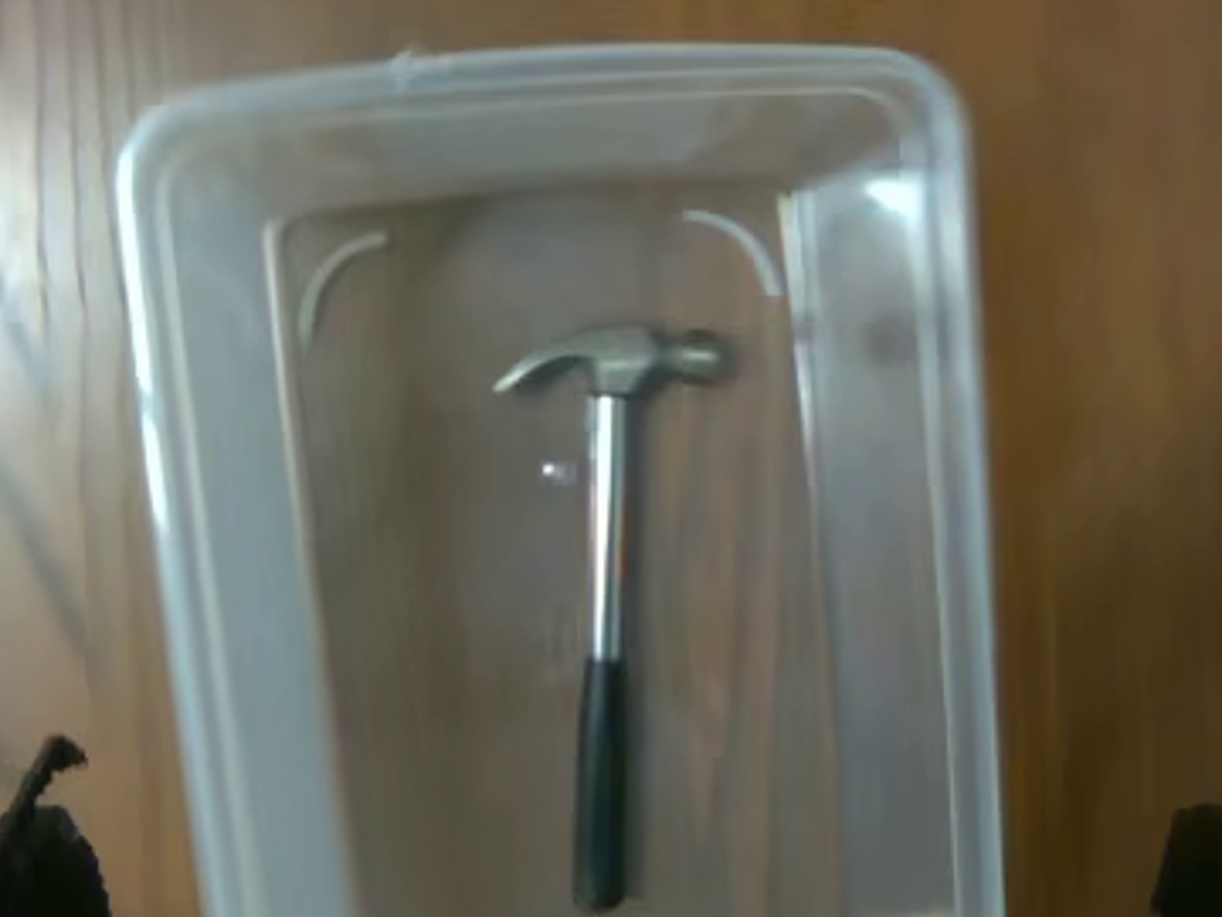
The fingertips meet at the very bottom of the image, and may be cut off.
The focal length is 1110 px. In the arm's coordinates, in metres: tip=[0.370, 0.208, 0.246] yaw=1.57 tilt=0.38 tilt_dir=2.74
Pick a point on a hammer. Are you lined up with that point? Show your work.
Hammer: at (633, 358)
Spot straight below the gripper: (497, 543)
Gap right in the image ≈ 0.043 m
Gap up in the image ≈ 0.058 m
Image right, in the arm's axes = (cos(yaw), sin(yaw)) = (cos(1.57), sin(1.57)) = (0.001, 1.000)
Image up, in the arm's axes = (-sin(yaw), cos(yaw)) = (-1.000, 0.001)
Move = gap right × image right + gap up × image up = 0.043 × (0.001, 1.000) + 0.058 × (-1.000, 0.001) = (-0.058, 0.043) m
Goal = tip + move = (0.370, 0.208) + (-0.058, 0.043) = (0.312, 0.251) m
Distance to move = √((-0.058)² + 0.043²) = 0.072 m
Lined up (within 0.02 m)? 0.072 ≥ 0.02, so no
